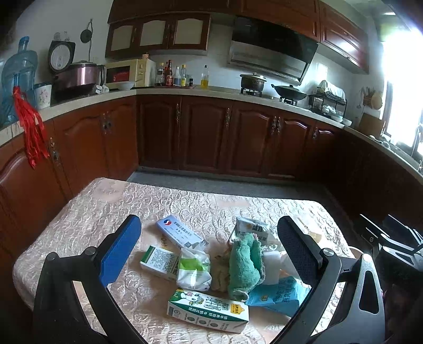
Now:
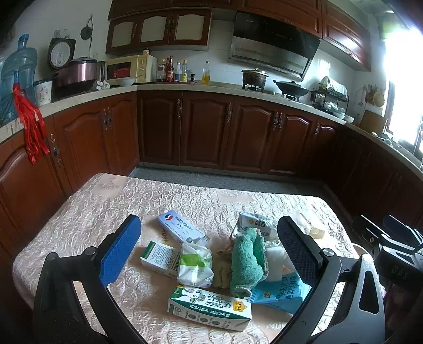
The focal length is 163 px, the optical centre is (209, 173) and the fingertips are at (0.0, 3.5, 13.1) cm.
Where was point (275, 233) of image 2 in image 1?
[271, 237]
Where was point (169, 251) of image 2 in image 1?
[168, 256]
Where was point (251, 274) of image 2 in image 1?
[248, 278]
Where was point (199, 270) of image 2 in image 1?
[197, 274]
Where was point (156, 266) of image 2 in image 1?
[155, 270]
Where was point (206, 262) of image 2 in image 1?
[204, 266]
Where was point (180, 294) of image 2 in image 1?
[180, 297]
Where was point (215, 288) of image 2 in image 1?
[213, 291]
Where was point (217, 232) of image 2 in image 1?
[215, 237]
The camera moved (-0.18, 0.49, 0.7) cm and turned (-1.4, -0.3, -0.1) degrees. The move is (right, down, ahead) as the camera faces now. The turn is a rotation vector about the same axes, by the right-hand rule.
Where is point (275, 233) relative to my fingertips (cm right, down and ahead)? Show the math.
In image 1: (271, 237)
Lens distortion: too large to triangulate
Estimated depth ≈ 31.6 cm
Right of the camera ≈ 14.2 cm
Down from the camera ≈ 13.0 cm
Offset = (right, down, depth) - fingertips = (14.2, 13.0, 31.6) - (0.0, 3.5, 13.1) = (14.2, 9.5, 18.5) cm
Would the fingertips close on that exact spot? no
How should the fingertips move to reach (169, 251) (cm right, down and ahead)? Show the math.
In image 1: (168, 256)
Lens distortion: too large to triangulate
Estimated depth ≈ 26.9 cm
Right of the camera ≈ -7.3 cm
Down from the camera ≈ 14.4 cm
Offset = (right, down, depth) - fingertips = (-7.3, 14.4, 26.9) - (0.0, 3.5, 13.1) = (-7.3, 10.9, 13.8) cm
Would the fingertips close on that exact spot? no
